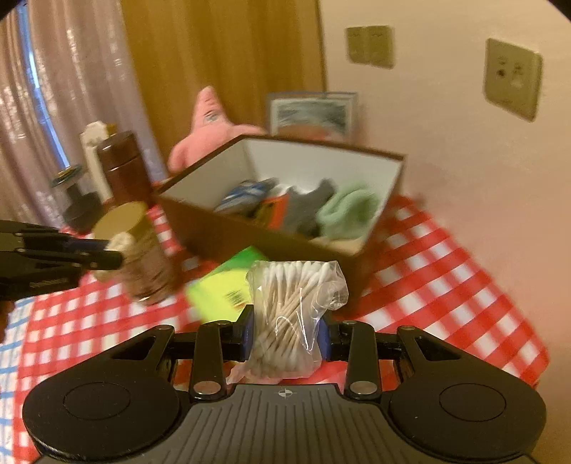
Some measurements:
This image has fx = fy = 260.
Of pixel 295,310 and pixel 197,295, nearest the camera position is pixel 295,310.
In camera coordinates, pixel 307,221 has a depth of 401 millimeters.
The vector from pixel 222,83 to pixel 284,454 has a length of 740 millimeters.
